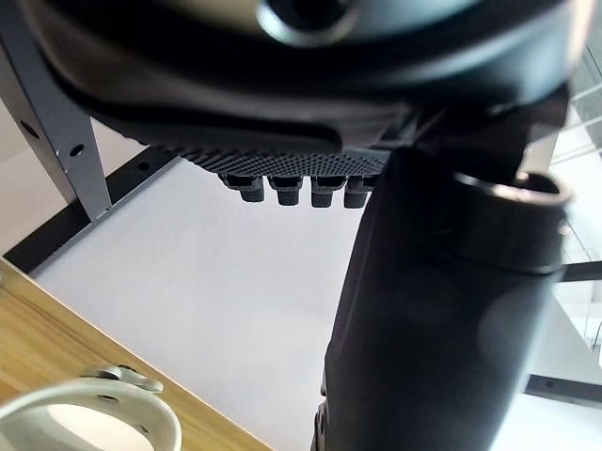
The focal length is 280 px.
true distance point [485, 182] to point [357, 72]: 0.027 m
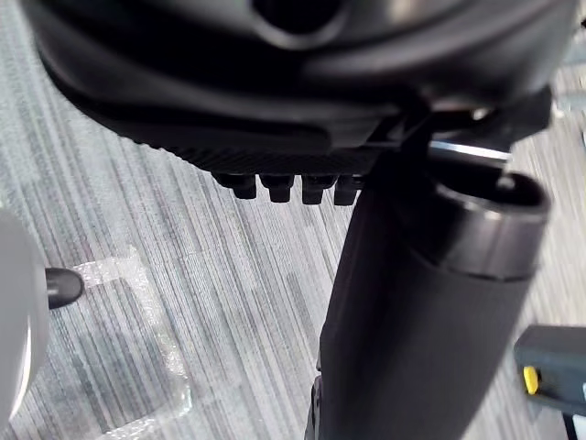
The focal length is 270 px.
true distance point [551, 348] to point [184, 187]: 1.565 m
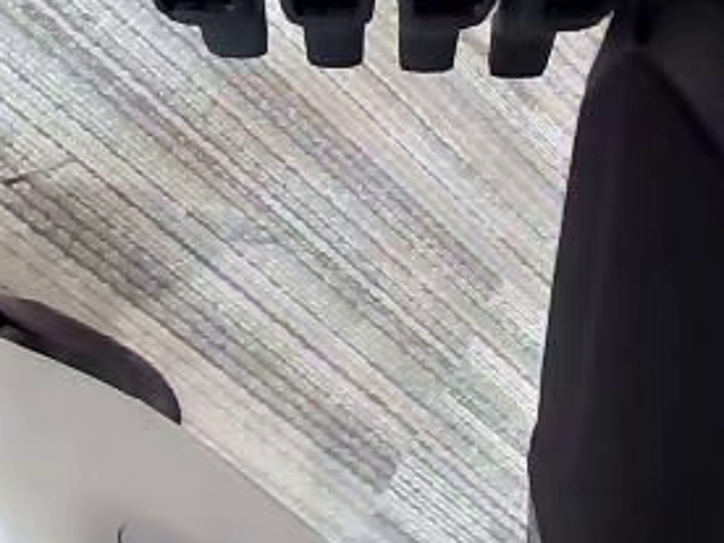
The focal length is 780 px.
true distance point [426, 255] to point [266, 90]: 0.143 m
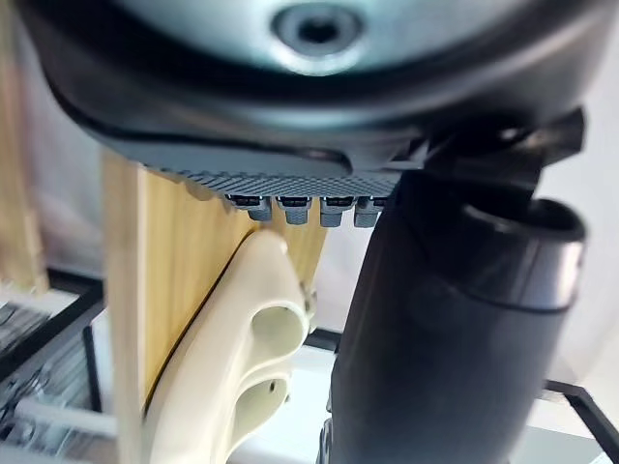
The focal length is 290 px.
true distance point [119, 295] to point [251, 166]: 0.091 m
